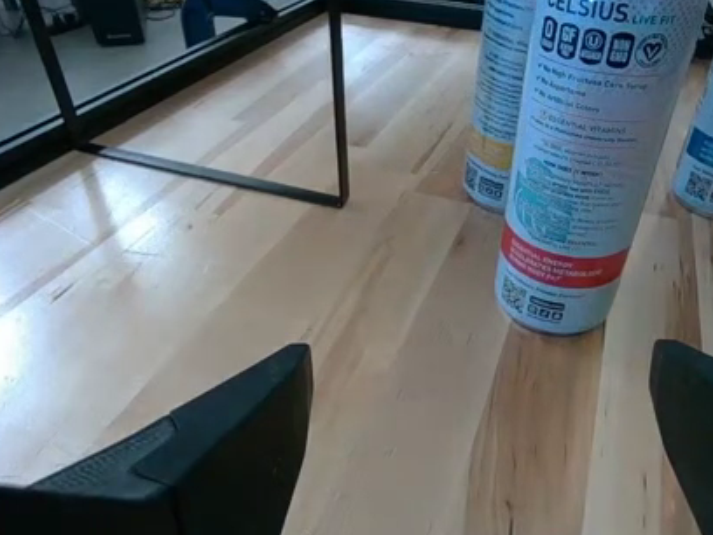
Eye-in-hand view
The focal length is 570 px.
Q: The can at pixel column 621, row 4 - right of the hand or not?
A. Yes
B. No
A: A
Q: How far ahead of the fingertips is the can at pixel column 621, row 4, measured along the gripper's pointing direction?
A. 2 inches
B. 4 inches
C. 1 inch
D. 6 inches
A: B
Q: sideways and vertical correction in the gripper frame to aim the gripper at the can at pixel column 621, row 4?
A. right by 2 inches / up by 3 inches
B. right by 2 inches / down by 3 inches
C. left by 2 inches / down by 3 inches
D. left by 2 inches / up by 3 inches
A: A
